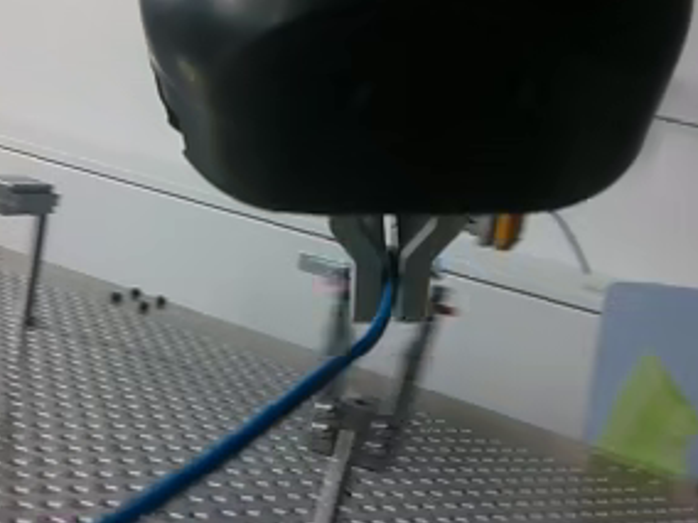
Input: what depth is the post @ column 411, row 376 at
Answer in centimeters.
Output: About 23.7 cm
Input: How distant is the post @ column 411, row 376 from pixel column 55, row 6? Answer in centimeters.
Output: About 157.2 cm
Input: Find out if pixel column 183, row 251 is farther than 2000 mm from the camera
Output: No
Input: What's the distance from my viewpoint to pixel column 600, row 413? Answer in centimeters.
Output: About 78.1 cm
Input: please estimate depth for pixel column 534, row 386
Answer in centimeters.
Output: About 107.5 cm
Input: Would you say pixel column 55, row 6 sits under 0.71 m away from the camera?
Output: No
